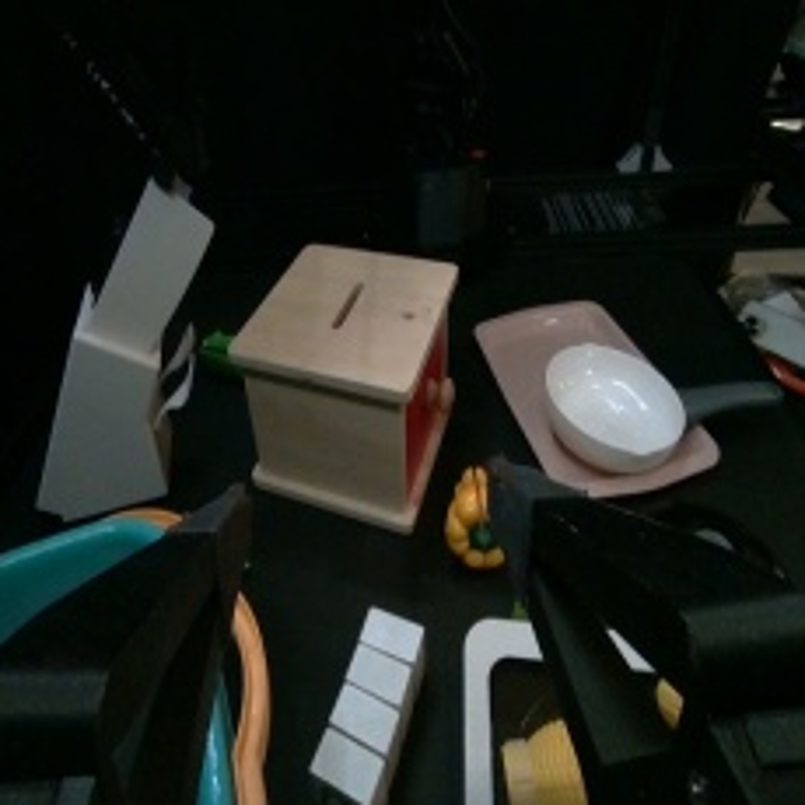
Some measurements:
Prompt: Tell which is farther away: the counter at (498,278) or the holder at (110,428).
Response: the counter

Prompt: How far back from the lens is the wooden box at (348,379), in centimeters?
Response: 35.2 cm

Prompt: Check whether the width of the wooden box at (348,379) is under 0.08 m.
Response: no

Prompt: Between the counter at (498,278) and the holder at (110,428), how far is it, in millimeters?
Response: 417 mm

